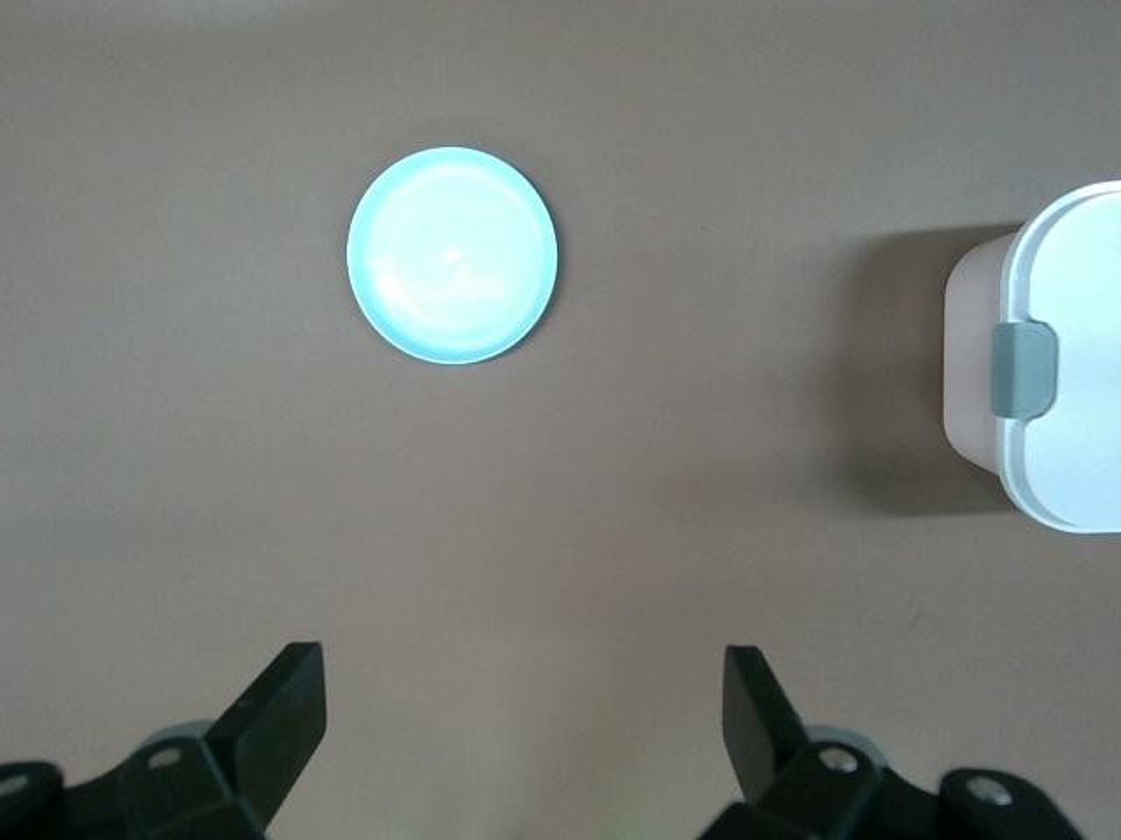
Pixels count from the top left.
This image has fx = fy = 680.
* **the blue plate @ <452, 237> width:** 18.5 centimetres
* **the blue plate @ <452, 237> depth value:** 60.2 centimetres
